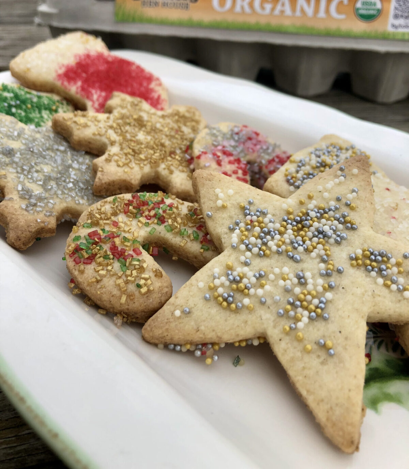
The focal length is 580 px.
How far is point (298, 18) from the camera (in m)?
0.316
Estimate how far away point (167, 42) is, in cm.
35.3
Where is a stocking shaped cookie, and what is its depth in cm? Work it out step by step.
Pixel: (84, 72)
Endpoints: (12, 59), (166, 90)
Apparent span = sqrt((166 - 12)^2 + (90 - 59)^2) = 157 px
Physical span ≈ 7.4 cm
Depth = focal length * physical span / apparent span = 580 * 7.4 / 157 = 27.3 cm
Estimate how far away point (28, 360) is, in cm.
18.5
